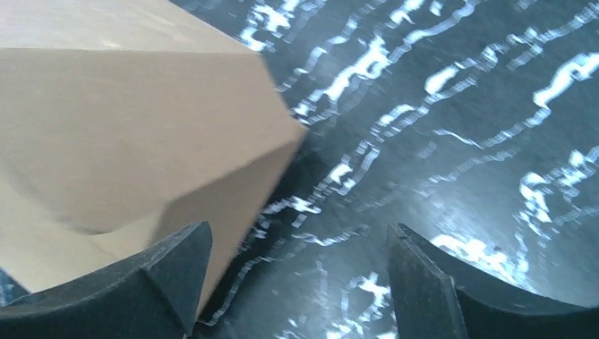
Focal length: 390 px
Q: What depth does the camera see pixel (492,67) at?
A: 27.7 cm
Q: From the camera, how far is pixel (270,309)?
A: 28.4 cm
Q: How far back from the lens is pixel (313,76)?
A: 33.2 cm
